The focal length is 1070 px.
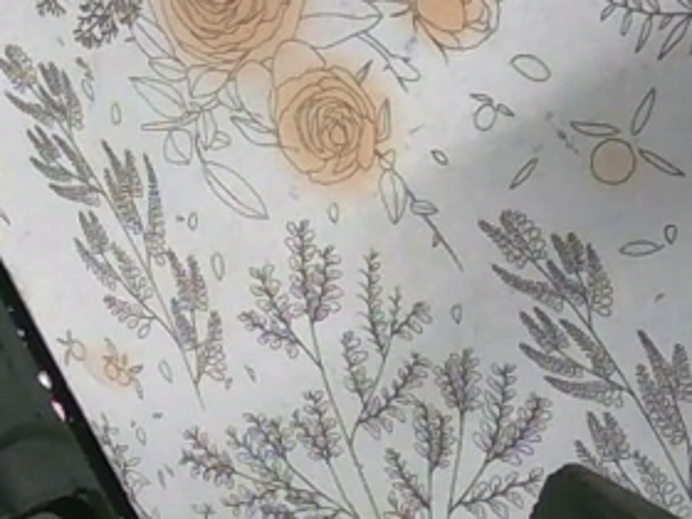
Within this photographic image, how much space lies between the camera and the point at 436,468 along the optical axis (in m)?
0.26

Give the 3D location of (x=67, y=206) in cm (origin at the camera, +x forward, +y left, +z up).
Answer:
(29.2, 7.7, 1.5)

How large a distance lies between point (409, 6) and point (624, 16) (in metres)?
0.04

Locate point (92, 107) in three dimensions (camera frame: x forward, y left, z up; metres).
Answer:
(0.281, 0.067, 0.040)

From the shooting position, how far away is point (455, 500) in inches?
10.33

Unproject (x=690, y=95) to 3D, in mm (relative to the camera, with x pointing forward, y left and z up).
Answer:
(219, -66, 31)

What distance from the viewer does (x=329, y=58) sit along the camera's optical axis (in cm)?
24.9

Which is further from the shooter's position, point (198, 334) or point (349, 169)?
point (198, 334)

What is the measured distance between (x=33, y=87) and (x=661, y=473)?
0.19 meters

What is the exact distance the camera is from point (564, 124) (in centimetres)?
23.1

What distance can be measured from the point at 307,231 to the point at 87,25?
7.9 centimetres

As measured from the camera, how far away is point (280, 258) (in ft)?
0.88

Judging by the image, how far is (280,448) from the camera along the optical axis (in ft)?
0.92

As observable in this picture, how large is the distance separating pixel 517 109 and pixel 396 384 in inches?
2.82

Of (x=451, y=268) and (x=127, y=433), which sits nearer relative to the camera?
(x=451, y=268)

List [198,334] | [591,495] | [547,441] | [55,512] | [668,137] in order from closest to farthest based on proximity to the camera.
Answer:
[591,495] → [668,137] → [547,441] → [198,334] → [55,512]

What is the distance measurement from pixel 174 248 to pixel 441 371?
0.255ft

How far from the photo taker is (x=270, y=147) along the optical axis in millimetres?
261

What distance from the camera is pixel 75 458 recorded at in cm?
31.4

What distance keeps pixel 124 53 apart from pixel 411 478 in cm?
12.9

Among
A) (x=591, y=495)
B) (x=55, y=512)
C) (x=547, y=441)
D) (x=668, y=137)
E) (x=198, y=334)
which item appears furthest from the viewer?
(x=55, y=512)

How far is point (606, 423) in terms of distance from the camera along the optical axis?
0.793ft

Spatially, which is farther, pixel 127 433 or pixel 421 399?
pixel 127 433
